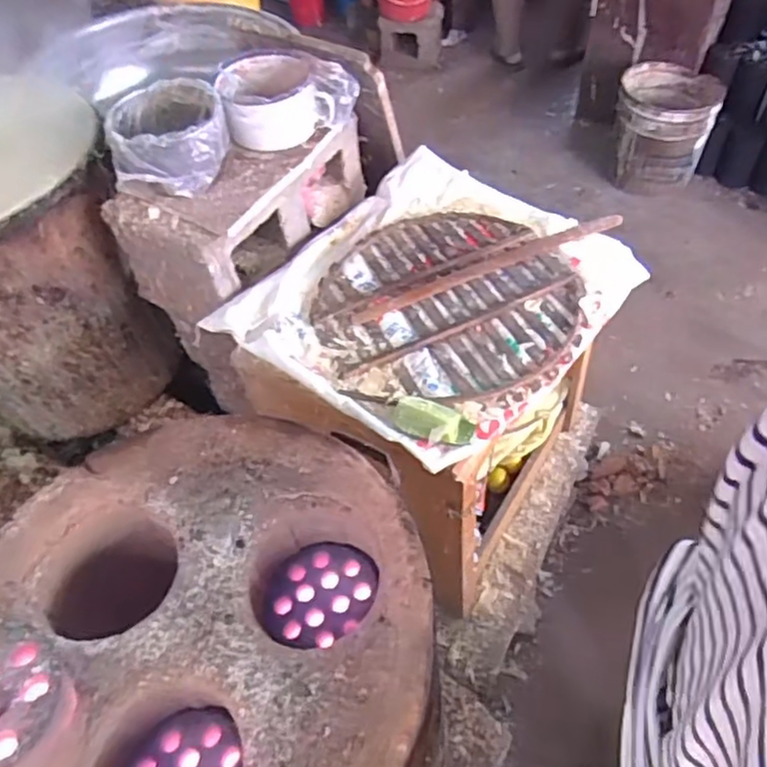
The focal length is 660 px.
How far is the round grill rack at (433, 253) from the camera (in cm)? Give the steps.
Edge pixels: (307, 316), (582, 316)
Real span ≈ 39.3 cm
Apparent span = 582 - 307 = 275 px
Distance from the camera = focal length · real span / apparent span = 660 · 39.3 / 275 = 94.3 cm
